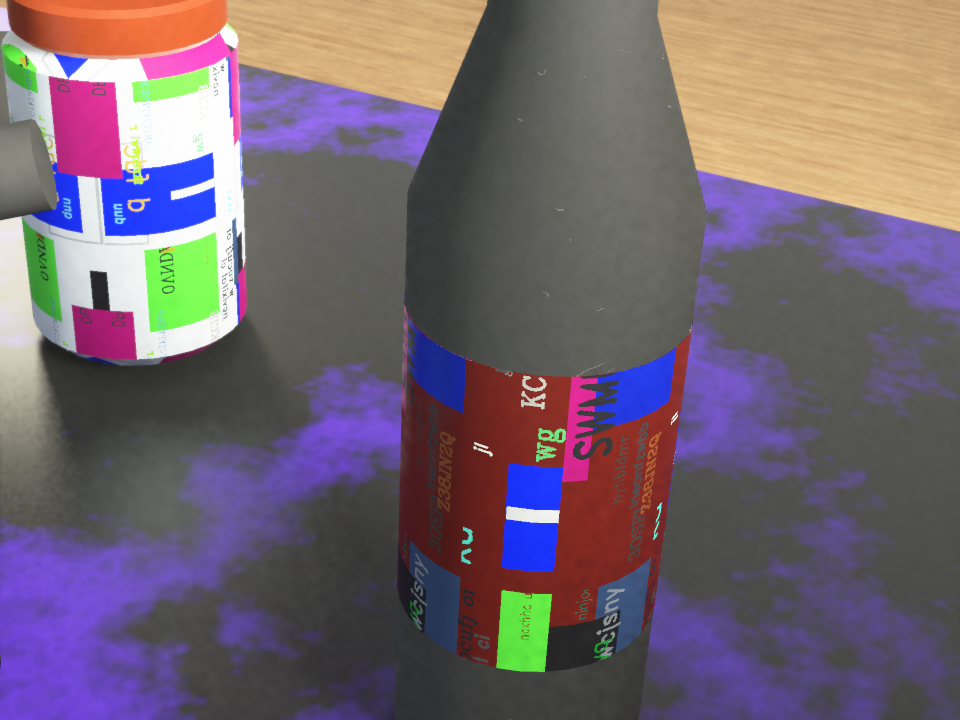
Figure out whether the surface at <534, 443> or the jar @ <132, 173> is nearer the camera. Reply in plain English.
The surface at <534, 443>, by the look of it.
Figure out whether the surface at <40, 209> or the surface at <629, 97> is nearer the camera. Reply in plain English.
The surface at <629, 97>, by the look of it.
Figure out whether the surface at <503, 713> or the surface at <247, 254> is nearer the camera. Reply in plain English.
The surface at <503, 713>, by the look of it.
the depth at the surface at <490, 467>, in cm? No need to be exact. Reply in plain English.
31 centimetres or so.
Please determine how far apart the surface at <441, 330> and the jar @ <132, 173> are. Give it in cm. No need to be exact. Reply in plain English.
Straight line: 20 centimetres.
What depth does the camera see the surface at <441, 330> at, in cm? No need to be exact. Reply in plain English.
Maybe 30 centimetres.
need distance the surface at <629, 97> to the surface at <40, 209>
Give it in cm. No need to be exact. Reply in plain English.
roughly 15 centimetres
